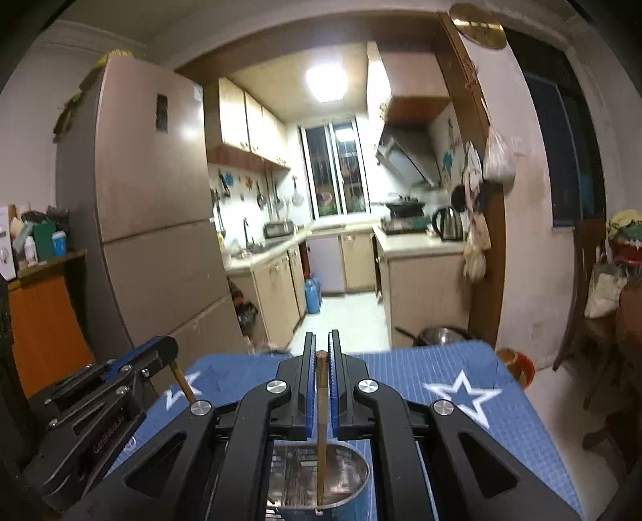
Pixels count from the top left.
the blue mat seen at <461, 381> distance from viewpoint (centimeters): 38.9
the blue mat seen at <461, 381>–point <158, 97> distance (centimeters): 126.1
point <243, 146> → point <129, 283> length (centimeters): 158.4
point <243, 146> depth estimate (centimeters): 175.5
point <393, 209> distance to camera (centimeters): 187.8
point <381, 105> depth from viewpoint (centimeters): 136.1
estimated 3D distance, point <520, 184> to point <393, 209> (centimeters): 112.3
